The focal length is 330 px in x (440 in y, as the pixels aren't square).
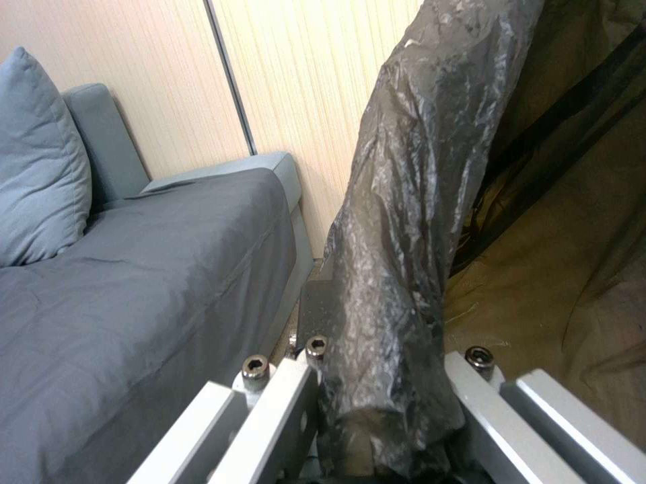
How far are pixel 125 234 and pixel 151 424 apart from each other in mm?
414

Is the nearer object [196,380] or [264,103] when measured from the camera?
[196,380]

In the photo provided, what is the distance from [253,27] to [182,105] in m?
0.301

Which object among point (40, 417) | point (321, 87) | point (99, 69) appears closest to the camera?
point (40, 417)

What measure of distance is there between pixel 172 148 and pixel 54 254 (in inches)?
14.46

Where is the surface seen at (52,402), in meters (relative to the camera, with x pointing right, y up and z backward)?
(-0.306, -0.132, -0.372)

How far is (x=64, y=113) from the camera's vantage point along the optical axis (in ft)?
2.789

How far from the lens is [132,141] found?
102.6cm

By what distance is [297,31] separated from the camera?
0.685m

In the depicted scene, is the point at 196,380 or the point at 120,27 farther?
the point at 120,27

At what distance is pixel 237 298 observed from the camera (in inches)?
23.52

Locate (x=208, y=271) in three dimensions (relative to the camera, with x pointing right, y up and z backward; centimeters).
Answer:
(-18.9, -3.0, -55.0)

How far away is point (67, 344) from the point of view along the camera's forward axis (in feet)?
1.504

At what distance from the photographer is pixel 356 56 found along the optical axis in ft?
2.223

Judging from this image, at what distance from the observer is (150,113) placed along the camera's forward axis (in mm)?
945

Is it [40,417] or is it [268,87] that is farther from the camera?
[268,87]

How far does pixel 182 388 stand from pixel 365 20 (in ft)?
1.915

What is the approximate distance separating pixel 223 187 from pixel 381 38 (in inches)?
16.35

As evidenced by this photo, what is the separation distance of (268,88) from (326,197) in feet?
0.853

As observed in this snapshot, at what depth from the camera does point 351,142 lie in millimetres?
792

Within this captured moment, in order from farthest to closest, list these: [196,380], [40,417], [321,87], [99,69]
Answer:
[99,69] > [321,87] > [196,380] > [40,417]

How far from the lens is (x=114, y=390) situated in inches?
15.64

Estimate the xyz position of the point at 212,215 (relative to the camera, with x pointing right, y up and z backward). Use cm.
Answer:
(-21.6, 4.8, -65.3)
